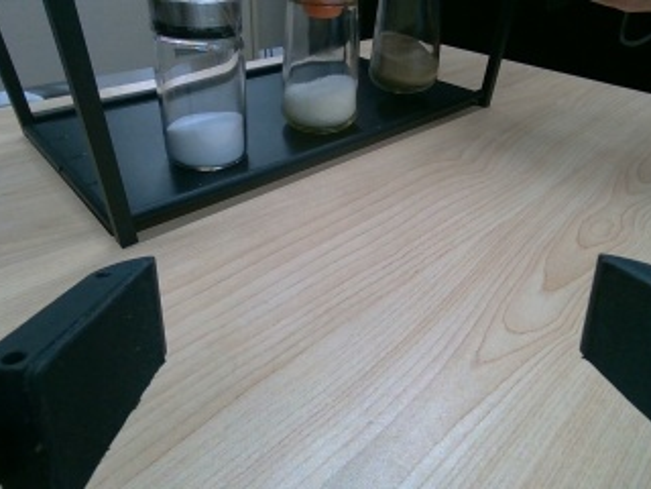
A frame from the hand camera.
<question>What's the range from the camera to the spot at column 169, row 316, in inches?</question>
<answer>approximately 8.5 inches</answer>
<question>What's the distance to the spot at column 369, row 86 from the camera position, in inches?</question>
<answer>approximately 19.3 inches</answer>
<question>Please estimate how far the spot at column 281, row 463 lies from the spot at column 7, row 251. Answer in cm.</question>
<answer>approximately 20.4 centimeters</answer>
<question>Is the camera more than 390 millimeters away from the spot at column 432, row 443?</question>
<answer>no</answer>
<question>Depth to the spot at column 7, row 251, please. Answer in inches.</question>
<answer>approximately 9.9 inches</answer>
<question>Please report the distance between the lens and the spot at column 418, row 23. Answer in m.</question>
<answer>approximately 0.401 meters</answer>
